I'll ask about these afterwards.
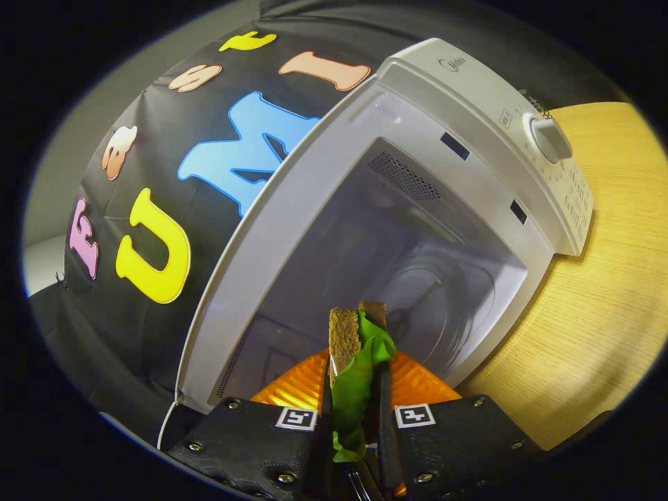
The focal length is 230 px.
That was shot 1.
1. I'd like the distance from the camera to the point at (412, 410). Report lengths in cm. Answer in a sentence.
I'd say 5.6 centimetres.
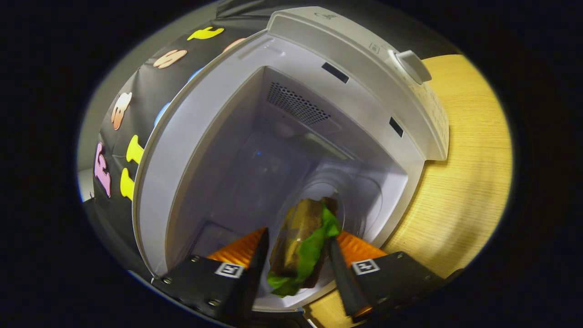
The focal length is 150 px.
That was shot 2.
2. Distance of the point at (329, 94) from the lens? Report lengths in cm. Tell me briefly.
Depth: 9.6 centimetres.
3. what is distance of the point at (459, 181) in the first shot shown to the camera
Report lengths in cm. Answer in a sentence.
It's about 13.2 centimetres away.
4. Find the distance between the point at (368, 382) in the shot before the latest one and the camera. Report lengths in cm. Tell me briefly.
About 9.1 centimetres.
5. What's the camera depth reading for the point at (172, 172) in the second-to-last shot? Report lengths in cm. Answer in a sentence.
I'd say 50.8 centimetres.
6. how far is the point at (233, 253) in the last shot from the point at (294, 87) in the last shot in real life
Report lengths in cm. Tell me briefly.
Looks like 14.4 centimetres.
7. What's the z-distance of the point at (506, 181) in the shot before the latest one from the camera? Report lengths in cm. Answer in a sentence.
The camera is 13.0 centimetres from the point at (506, 181) in the shot before the latest one.
